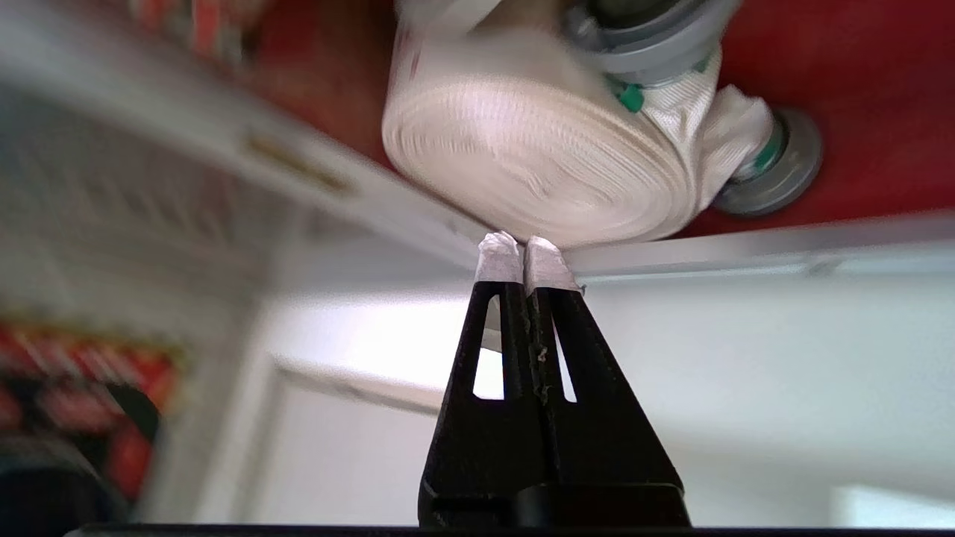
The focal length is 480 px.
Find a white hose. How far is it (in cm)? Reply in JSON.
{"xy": [512, 135], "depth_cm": 33.0}
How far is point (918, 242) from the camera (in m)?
0.342
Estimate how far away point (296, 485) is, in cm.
101.1
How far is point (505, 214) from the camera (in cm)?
45.0
